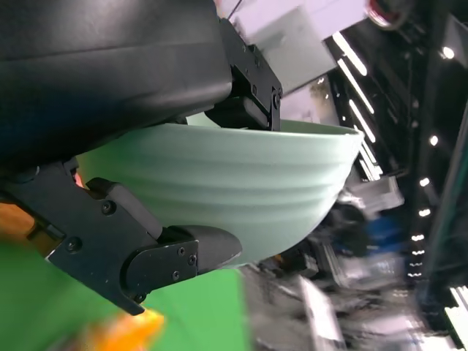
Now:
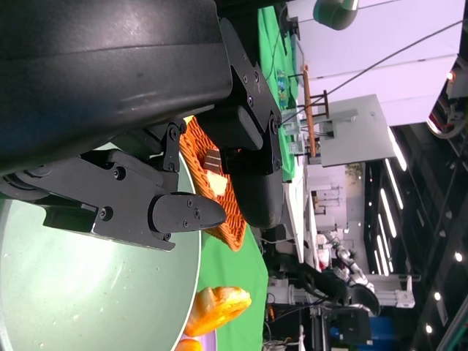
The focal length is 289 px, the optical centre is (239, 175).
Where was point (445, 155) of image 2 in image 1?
[398, 46]
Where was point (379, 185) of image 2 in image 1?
[346, 97]
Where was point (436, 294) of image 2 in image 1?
[422, 181]
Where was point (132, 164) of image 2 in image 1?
on the gripper
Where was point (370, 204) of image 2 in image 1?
[344, 118]
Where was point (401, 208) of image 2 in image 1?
[372, 112]
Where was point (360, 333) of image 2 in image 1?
[363, 242]
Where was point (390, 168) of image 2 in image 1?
[353, 77]
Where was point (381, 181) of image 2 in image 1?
[347, 93]
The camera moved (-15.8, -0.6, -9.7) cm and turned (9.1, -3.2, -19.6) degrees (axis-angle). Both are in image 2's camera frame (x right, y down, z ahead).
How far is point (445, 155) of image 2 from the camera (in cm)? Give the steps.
Same point in image 1: (398, 46)
Lens distortion: small
Corrected for the turn = (398, 46) rotated by (-9.1, 3.2, 19.6) degrees = (439, 155)
Shift in x = 439 - 445 = -6 px, too small to triangulate
Depth by eye ~ 453.9 cm
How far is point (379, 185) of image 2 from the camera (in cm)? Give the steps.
Same point in image 1: (346, 97)
Lens distortion: small
Corrected for the turn = (346, 97) rotated by (-9.1, 3.2, 19.6) degrees = (375, 185)
Shift in x = 375 - 379 = -4 px, too small to triangulate
Depth by eye ~ 556.3 cm
